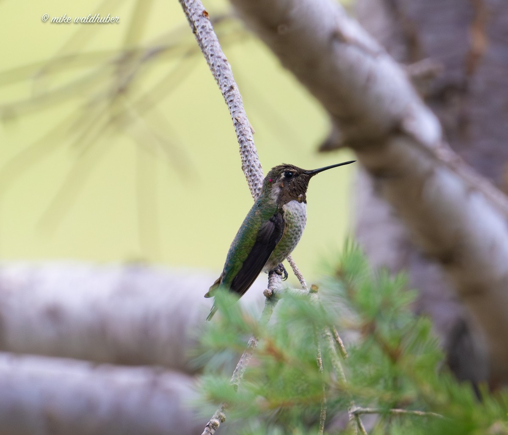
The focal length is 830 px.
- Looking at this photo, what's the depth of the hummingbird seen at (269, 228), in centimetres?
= 32.4
